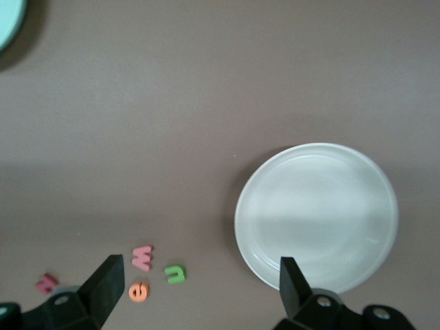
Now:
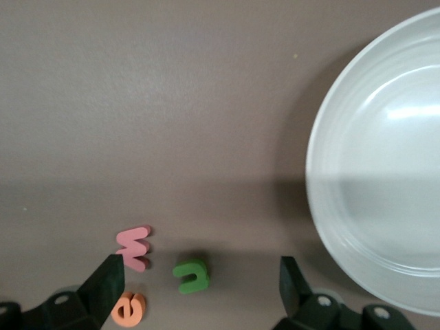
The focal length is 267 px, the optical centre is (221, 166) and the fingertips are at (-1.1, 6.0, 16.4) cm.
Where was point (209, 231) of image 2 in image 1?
[185, 248]
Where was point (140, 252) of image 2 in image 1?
[146, 260]
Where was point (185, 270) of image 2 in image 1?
[171, 270]
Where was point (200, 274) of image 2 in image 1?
[180, 273]
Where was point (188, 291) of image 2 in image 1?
[173, 282]
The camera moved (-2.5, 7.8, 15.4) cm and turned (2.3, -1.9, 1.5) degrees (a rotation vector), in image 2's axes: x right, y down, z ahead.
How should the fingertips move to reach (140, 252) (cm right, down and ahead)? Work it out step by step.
Match in image 1: (146, 260)
Lens distortion: small
With the camera's turn undone = (146, 260) rotated by (-2.3, 1.9, -1.5) degrees = (157, 273)
Parallax in y = 273 - 252 = 21 px
Pixels from centre = 273 - 166 = 107 px
Depth = (focal length * move down - pixels from centre * move ahead) / parallax = (267 * 7.8 - 107 * 15.4) / 21 = (2082.6 - 1647.8) / 21 = 434.8 / 21 = 20.7 cm
Right of the camera = (x - centre x) * depth / focal length = (140 - 221) * 20.7 / 267 = -6.3 cm
Down from the camera = (y - centre y) * depth / focal length = (252 - 166) * 20.7 / 267 = 6.7 cm
Offset = (right, down, depth) - fingertips = (-6.3, 6.7, 20.7) - (-1.1, 6.0, 16.4) = (-5.2, 0.7, 4.3) cm
Would the fingertips close on that exact spot? no
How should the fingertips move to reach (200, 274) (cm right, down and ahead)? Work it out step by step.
Match in image 1: (180, 273)
Lens distortion: small
With the camera's turn undone = (180, 273) rotated by (-2.3, 1.9, -1.5) degrees = (191, 286)
Parallax in y = 286 - 274 = 12 px
Pixels from centre = 286 - 166 = 120 px
Depth = (focal length * move down - pixels from centre * move ahead) / parallax = (267 * 7.8 - 120 * 15.4) / 12 = (2082.6 - 1848) / 12 = 234.6 / 12 = 19.6 cm
Right of the camera = (x - centre x) * depth / focal length = (200 - 221) * 19.6 / 267 = -1.5 cm
Down from the camera = (y - centre y) * depth / focal length = (274 - 166) * 19.6 / 267 = 7.9 cm
Offset = (right, down, depth) - fingertips = (-1.5, 7.9, 19.6) - (-1.1, 6.0, 16.4) = (-0.4, 1.9, 3.2) cm
Would the fingertips close on that exact spot? no
